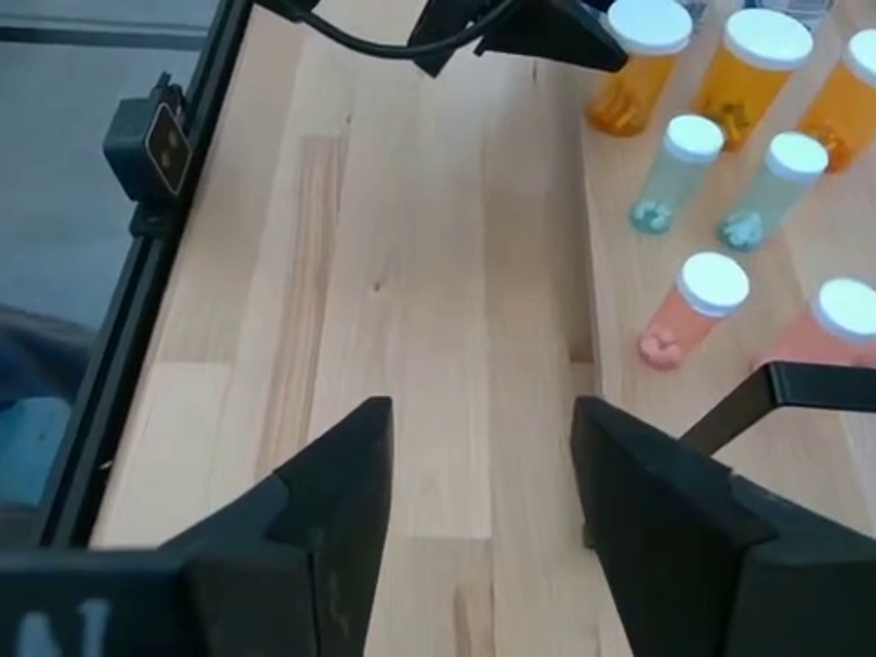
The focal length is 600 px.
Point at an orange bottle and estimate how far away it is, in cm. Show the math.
Pixel: (712, 285)
Opposite edges: (670, 292), (708, 331)
Span in pixels = sqrt((708 - 670)^2 + (331 - 292)^2) = 54 px
Real span ≈ 2.3 cm
Distance = focal length * real span / span in pixels = 600 * 2.3 / 54 = 25.6 cm
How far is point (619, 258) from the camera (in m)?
0.32
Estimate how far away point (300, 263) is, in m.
0.36
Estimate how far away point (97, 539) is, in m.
0.28
